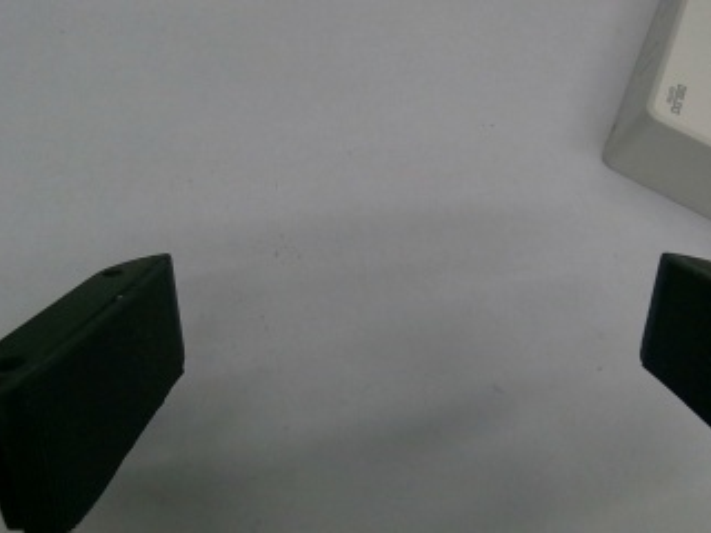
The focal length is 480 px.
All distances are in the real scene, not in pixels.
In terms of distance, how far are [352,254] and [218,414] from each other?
0.053 meters

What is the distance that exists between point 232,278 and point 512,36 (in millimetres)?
147

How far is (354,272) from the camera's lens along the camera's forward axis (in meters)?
0.132

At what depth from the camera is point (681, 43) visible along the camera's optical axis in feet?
0.520

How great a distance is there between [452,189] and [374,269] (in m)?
0.038

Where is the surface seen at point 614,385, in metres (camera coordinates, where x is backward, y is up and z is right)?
(-0.124, -0.032, 0.069)

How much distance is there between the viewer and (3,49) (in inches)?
6.09

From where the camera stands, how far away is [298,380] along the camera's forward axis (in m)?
0.117

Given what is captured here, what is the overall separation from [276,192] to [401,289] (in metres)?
0.046

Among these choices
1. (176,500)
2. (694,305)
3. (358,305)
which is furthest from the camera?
(358,305)

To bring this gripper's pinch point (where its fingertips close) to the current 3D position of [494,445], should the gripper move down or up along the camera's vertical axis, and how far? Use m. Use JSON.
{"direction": "down", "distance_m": 0.036}

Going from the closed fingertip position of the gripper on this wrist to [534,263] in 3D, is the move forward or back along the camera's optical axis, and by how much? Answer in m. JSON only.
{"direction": "forward", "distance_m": 0.026}

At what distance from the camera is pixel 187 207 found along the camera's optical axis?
0.449 ft

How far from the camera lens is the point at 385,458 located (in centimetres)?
11.1

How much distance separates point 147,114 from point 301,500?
0.389ft

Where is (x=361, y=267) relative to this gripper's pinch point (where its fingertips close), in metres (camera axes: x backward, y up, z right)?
(-0.020, 0.007, -0.014)

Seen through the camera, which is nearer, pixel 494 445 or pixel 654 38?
pixel 494 445

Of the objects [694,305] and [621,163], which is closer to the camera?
[694,305]

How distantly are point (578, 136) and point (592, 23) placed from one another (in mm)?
71

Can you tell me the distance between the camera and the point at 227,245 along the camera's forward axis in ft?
0.435

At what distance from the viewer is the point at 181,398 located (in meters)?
0.113

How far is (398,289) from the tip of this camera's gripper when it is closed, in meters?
0.019

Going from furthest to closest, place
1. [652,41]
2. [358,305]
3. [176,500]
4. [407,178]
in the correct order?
[652,41] → [407,178] → [358,305] → [176,500]

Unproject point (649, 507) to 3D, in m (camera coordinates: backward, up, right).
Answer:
(-0.112, -0.058, 0.071)

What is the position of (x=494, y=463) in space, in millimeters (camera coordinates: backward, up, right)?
(-113, -47, 33)

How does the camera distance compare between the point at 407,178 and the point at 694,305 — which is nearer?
the point at 694,305

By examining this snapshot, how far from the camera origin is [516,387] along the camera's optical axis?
12.2 cm
